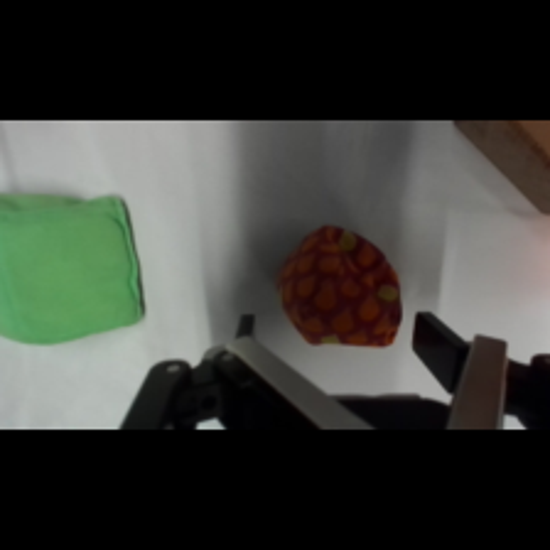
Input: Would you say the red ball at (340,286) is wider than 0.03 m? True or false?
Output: True
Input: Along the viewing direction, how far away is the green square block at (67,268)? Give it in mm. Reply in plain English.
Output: Relative to the camera, the green square block at (67,268) sits at a depth of 168 mm.
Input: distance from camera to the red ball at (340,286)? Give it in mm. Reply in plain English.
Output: The estimated depth of the red ball at (340,286) from the camera is 151 mm.
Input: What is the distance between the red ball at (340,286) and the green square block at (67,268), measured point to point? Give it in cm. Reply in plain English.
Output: Measured in 3D, the distance from the red ball at (340,286) to the green square block at (67,268) is 15.2 cm.
